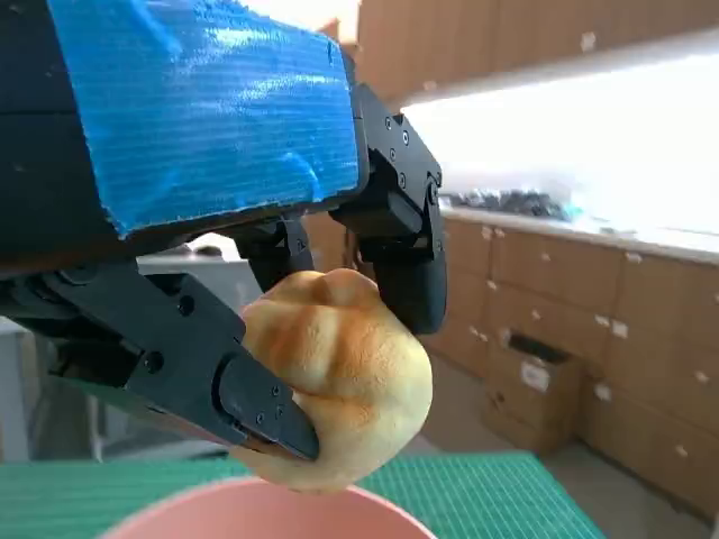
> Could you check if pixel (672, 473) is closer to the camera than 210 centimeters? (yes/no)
yes
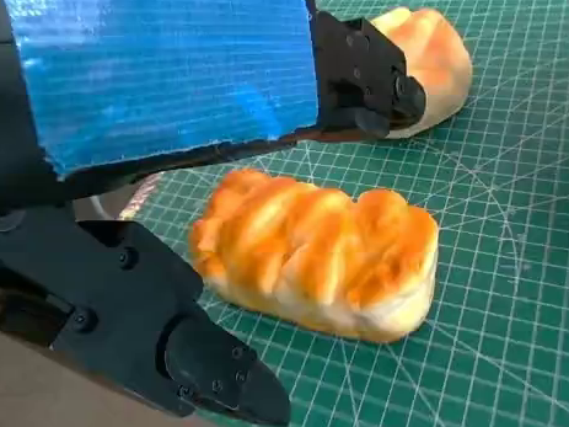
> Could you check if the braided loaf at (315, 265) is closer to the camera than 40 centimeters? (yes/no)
yes
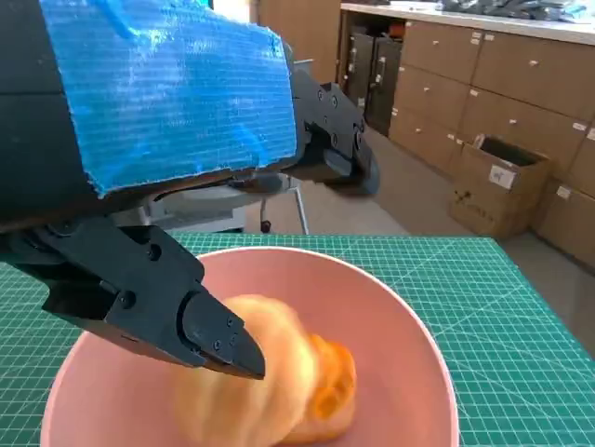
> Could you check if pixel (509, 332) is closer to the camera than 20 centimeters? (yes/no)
no
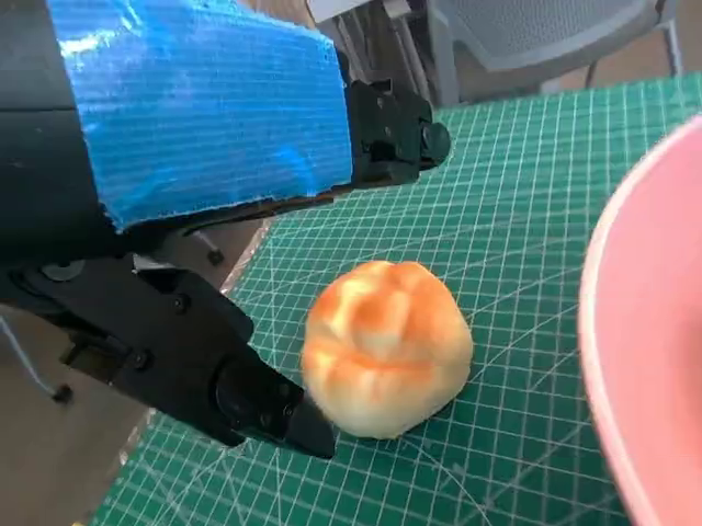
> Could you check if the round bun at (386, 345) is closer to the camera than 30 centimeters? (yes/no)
yes
